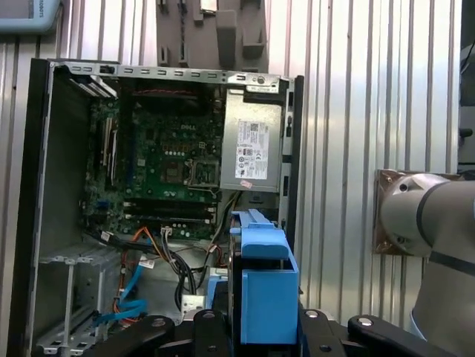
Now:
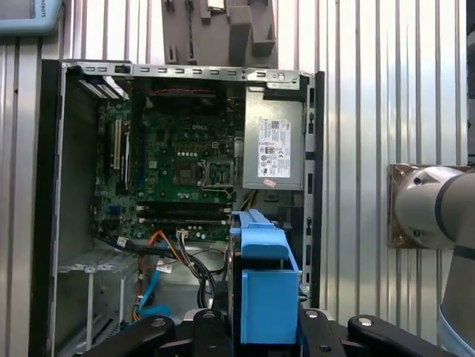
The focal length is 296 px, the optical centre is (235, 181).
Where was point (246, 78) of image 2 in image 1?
[226, 81]
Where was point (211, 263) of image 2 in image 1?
[193, 261]
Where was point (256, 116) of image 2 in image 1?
[236, 118]
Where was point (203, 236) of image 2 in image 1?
[187, 234]
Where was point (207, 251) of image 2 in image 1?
[191, 249]
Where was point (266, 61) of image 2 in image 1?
[256, 63]
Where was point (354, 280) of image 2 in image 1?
[337, 284]
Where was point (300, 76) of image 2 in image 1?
[280, 80]
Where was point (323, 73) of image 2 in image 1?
[303, 77]
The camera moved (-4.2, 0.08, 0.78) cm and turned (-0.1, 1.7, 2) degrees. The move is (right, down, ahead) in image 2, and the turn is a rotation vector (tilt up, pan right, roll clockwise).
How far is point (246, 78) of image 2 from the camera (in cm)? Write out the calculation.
Same point in image 1: (226, 81)
Lens distortion: small
With the camera's turn undone = (226, 81) rotated by (0.1, -1.7, -2) degrees = (214, 81)
Disparity in x = 214 - 246 = -32 px
Pixels from centre = 214 - 235 = -21 px
Depth = (focal length · move right - pixels from centre · move ahead) / disparity = (296 · (-4.2) - (-21) · 0.78) / (-32) = (-1243.2 - (-16.38)) / (-32) = -1226.82 / (-32) = 38.3 cm
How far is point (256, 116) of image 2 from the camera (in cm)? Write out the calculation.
Same point in image 1: (236, 118)
Lens distortion: small
With the camera's turn undone = (236, 118) rotated by (0.1, -1.7, -2) degrees = (225, 118)
Disparity in x = 225 - 256 = -31 px
Pixels from centre = 225 - 235 = -10 px
Depth = (focal length · move right - pixels from centre · move ahead) / disparity = (296 · (-4.2) - (-10) · 0.78) / (-31) = (-1243.2 - (-7.8)) / (-31) = -1235.4 / (-31) = 39.9 cm
